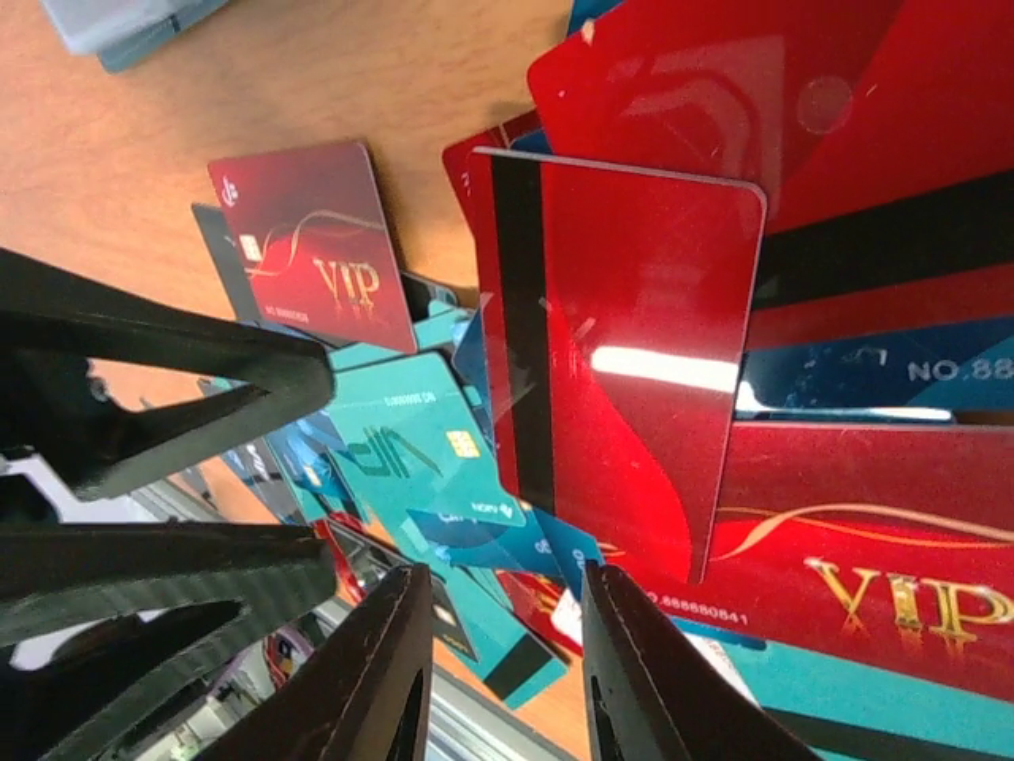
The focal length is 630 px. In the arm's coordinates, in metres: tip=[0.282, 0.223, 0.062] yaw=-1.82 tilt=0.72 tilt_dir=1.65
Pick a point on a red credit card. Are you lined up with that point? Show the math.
Red credit card: at (304, 214)
Spot straight below the gripper: (649, 445)
Error right in the picture ~ -0.111 m
Error up in the picture ~ 0.015 m
Picture right, in the arm's axes = (cos(yaw), sin(yaw)) = (cos(-1.82), sin(-1.82)) = (-0.247, -0.969)
Picture up, in the arm's axes = (-sin(yaw), cos(yaw)) = (0.969, -0.247)
Move = error right * picture right + error up * picture up = -0.111 * (-0.247, -0.969) + 0.015 * (0.969, -0.247) = (0.042, 0.104) m
Target = tip + move = (0.282, 0.223) + (0.042, 0.104) = (0.324, 0.327) m
Distance to move = sqrt(0.042**2 + 0.104**2) = 0.112 m
Lined up (within 0.02 m)? 0.112 >= 0.02, so no
